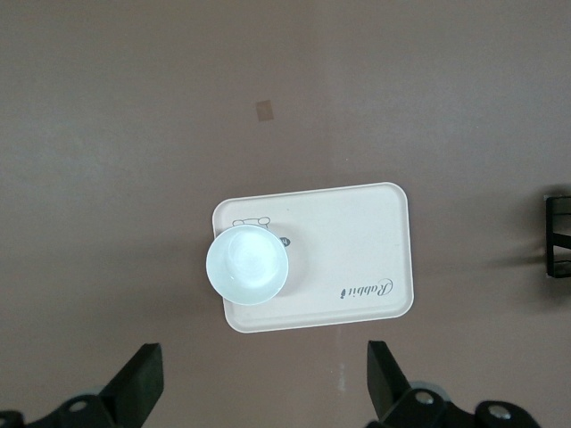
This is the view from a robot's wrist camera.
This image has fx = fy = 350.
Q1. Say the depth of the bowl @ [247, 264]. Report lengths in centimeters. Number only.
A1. 54.0

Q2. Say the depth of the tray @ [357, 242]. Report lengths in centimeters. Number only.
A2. 55.0

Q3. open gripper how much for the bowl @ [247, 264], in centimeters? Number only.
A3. 11.8

